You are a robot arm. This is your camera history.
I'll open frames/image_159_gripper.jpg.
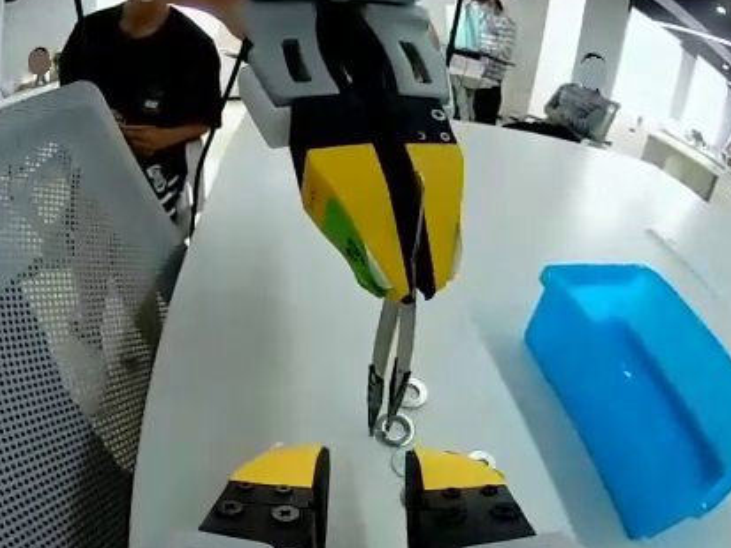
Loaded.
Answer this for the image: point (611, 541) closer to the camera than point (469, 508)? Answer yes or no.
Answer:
no
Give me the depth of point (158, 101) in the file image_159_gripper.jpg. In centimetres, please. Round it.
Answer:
79
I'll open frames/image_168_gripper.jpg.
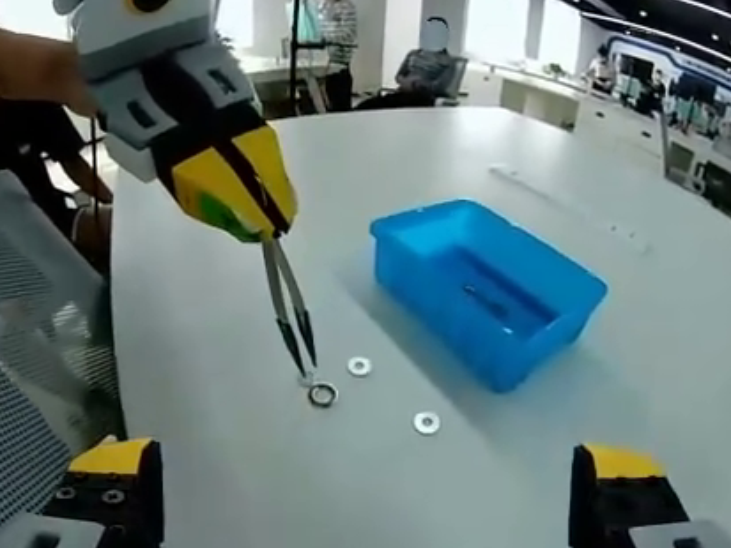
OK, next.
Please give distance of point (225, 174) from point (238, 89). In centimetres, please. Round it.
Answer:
6
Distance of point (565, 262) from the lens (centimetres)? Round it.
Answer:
27
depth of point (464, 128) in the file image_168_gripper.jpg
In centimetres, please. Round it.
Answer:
84
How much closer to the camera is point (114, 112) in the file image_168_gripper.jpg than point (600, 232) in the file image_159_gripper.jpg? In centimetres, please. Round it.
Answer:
26
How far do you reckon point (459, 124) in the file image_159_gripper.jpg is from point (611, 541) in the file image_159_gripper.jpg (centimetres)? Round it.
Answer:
76
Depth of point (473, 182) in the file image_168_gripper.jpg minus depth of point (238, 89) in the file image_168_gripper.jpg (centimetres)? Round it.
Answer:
37
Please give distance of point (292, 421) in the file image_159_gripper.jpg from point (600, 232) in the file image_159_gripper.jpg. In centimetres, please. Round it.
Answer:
41
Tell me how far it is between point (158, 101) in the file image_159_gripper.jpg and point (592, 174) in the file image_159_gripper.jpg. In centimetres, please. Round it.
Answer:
102
